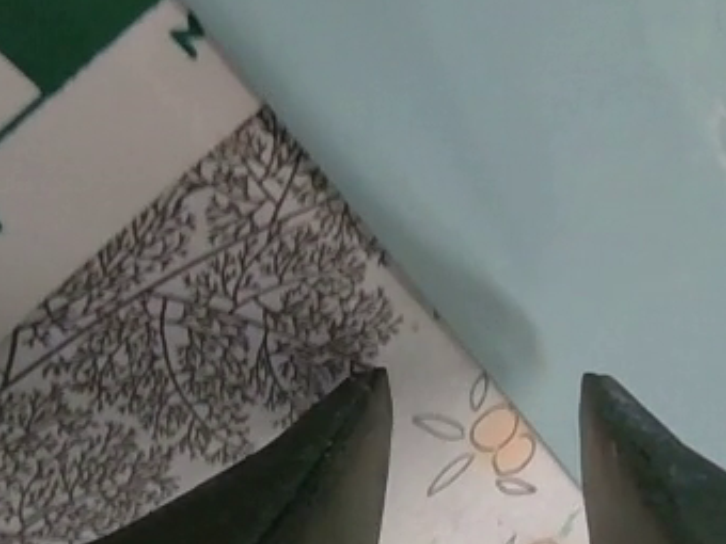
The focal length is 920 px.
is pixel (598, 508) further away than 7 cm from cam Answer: yes
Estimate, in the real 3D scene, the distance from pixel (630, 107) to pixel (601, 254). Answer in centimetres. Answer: 2.6
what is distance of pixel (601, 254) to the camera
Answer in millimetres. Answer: 157
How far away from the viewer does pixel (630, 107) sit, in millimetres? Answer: 147
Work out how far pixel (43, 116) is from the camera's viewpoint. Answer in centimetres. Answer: 12.0
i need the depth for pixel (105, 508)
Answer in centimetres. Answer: 14.5
